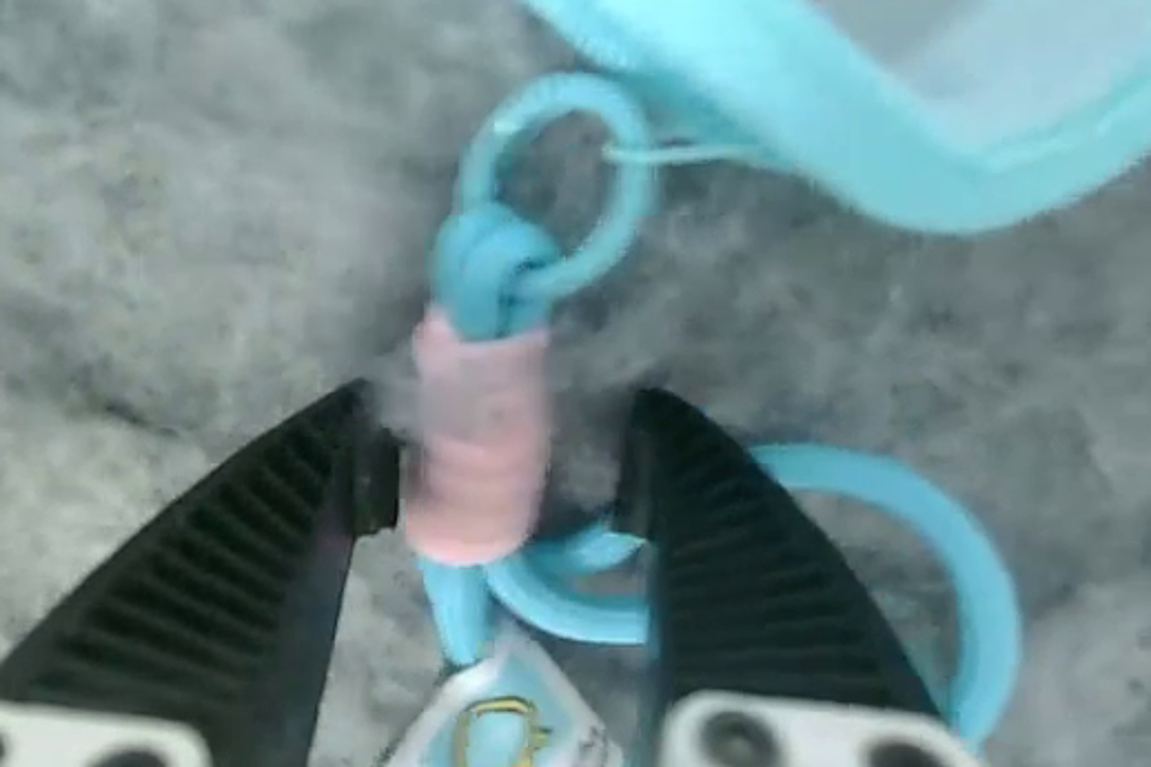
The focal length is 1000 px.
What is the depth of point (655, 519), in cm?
10.1
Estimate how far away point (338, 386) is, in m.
0.116
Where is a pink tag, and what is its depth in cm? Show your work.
Pixel: (480, 437)
Edges: (412, 433), (551, 441)
Span in the image = √((551 - 412)² + (441 - 433)²) = 139 px
True span ≈ 1.6 cm
Depth = focal length × true span / span in the image = 1000 × 1.6 / 139 = 11.5 cm
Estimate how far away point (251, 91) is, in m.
0.103
